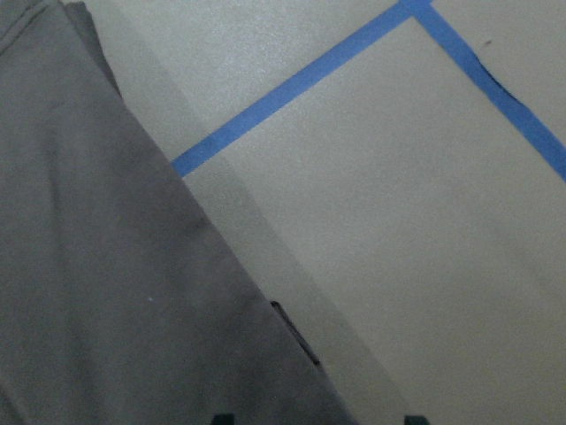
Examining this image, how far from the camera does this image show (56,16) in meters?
0.215

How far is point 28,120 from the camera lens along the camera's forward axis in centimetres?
20.9

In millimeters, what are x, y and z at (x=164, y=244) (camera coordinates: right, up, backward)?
(-53, -15, -180)

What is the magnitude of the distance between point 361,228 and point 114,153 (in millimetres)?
119

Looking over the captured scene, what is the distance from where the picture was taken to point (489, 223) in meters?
0.172

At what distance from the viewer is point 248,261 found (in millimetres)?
184

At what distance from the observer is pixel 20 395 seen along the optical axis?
0.607 feet

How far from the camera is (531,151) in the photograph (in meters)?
0.175

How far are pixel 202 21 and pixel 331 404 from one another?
0.625 ft

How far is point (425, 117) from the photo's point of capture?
18.5 centimetres

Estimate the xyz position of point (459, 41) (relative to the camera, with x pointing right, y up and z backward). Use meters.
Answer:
(0.081, 0.079, -0.190)

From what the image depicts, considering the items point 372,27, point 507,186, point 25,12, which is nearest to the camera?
point 507,186

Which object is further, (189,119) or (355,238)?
(189,119)

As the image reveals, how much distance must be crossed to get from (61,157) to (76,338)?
87mm

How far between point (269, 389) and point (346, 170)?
9.8 cm

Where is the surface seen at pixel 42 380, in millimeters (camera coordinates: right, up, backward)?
(-109, -76, -184)

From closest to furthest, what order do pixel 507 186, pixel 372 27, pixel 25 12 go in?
pixel 507 186 → pixel 372 27 → pixel 25 12

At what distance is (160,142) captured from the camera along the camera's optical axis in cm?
20.2

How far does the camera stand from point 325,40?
200 millimetres

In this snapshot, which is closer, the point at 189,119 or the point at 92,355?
the point at 92,355

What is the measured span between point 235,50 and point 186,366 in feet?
0.492

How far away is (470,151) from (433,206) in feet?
0.097
